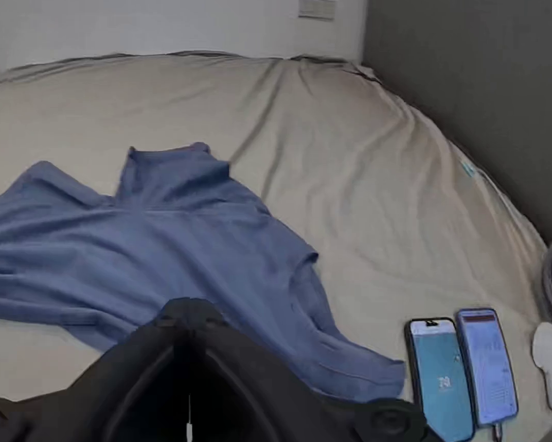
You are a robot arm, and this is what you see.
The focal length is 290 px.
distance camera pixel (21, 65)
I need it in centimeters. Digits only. 98.6
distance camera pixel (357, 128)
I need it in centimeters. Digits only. 71.5
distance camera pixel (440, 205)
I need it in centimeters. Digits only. 52.3
